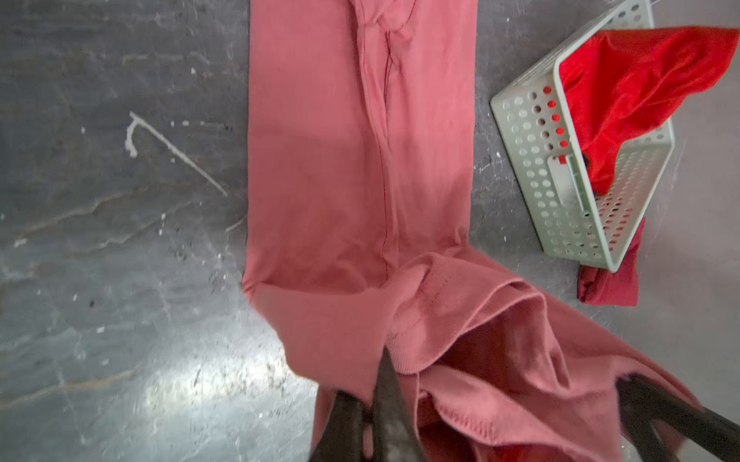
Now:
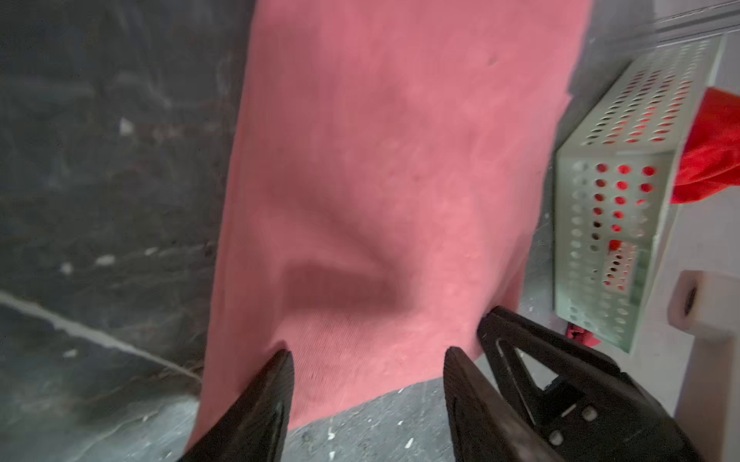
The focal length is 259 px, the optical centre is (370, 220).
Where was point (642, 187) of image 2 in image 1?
[548, 105]
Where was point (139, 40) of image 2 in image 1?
[197, 40]
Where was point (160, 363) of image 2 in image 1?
[206, 178]
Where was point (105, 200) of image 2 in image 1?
[185, 99]
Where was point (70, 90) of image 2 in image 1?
[175, 58]
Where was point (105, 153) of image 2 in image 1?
[185, 81]
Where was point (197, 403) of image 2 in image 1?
[224, 207]
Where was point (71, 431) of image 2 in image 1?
[172, 197]
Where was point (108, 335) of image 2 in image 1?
[186, 157]
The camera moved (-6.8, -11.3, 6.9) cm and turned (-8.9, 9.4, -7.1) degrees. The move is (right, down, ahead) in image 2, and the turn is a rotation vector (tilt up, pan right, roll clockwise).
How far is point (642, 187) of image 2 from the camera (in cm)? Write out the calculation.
In image 1: (548, 105)
Lens distortion: small, but non-square pixels can throw off triangulation
Estimated depth ≈ 21.7 cm
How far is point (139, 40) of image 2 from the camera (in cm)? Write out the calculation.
In image 1: (197, 40)
Lens distortion: small, but non-square pixels can throw off triangulation
Estimated depth ≈ 6.8 cm
